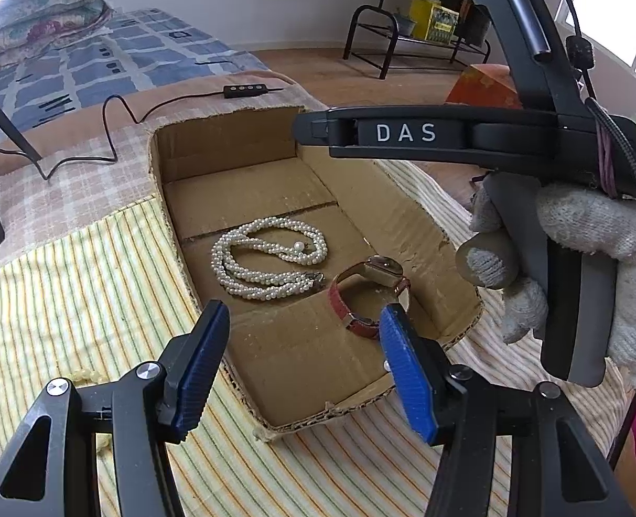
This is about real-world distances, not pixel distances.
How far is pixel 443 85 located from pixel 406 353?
2192 mm

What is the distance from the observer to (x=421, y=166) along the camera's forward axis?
103.2 centimetres

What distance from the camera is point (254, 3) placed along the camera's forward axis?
4.211 feet

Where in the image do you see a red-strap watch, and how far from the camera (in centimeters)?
[366,297], 24.8 centimeters

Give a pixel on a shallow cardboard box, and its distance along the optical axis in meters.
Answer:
(428, 231), 0.241 meters

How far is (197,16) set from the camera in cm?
116.4

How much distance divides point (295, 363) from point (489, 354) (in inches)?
6.67

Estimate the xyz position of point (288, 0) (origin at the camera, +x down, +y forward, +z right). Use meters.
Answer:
(-1.426, 1.370, -0.150)

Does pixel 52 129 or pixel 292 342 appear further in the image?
pixel 52 129

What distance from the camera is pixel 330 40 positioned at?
1.760 m

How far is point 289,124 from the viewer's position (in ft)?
1.034

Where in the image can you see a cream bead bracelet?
(87, 372)

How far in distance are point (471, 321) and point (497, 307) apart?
0.123m

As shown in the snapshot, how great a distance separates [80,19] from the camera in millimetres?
552

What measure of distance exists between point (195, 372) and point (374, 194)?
229 mm

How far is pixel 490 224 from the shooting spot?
0.440ft

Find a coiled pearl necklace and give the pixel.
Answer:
(252, 276)

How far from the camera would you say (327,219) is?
0.975ft

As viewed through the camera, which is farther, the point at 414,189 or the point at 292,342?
the point at 414,189

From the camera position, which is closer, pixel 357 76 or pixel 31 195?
pixel 31 195

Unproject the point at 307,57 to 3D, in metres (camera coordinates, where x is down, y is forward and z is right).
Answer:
(-1.125, 1.572, -0.049)

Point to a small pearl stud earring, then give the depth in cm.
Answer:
(299, 246), 26.3 cm
